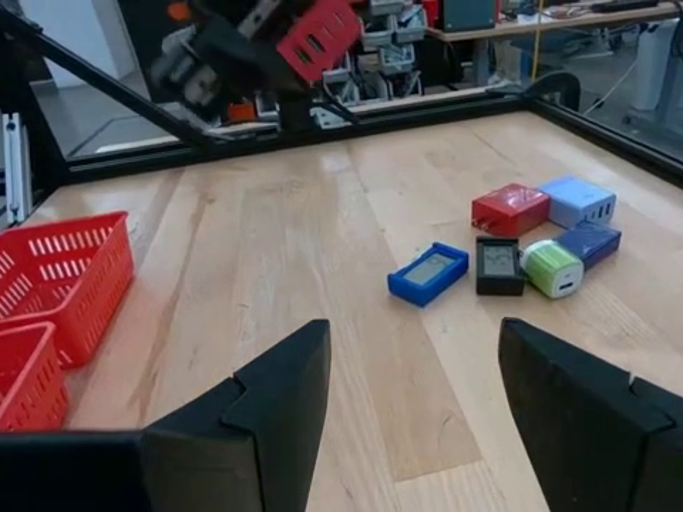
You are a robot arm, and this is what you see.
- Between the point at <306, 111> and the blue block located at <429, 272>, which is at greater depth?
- The point at <306, 111>
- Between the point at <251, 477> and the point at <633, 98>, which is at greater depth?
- The point at <633, 98>
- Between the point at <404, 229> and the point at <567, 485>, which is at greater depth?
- The point at <404, 229>
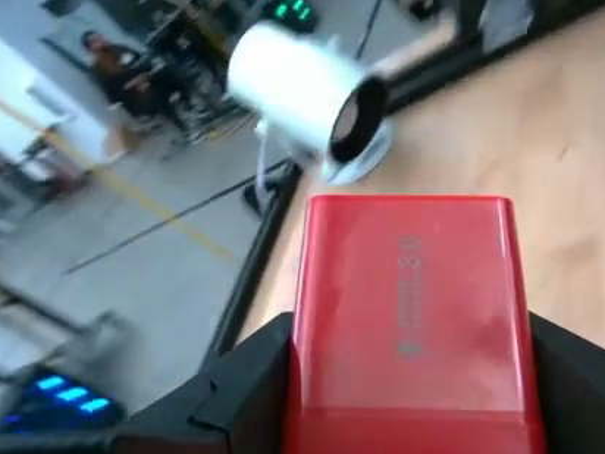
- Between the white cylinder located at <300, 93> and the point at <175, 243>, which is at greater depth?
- The point at <175, 243>
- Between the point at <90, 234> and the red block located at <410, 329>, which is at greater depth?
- The point at <90, 234>
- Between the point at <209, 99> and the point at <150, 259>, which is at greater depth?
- The point at <209, 99>
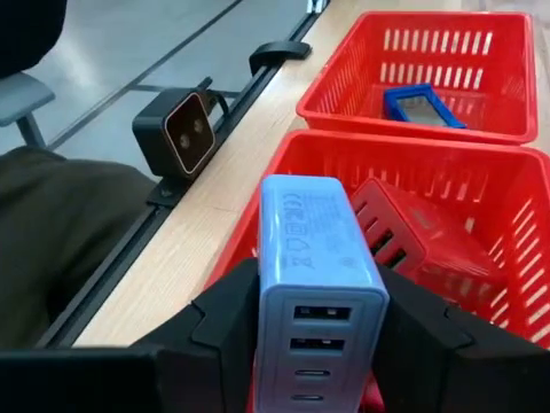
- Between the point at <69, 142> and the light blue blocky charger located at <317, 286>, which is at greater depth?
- The point at <69, 142>
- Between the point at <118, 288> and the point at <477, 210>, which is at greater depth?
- The point at <118, 288>
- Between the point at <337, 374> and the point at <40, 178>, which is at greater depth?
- The point at <40, 178>
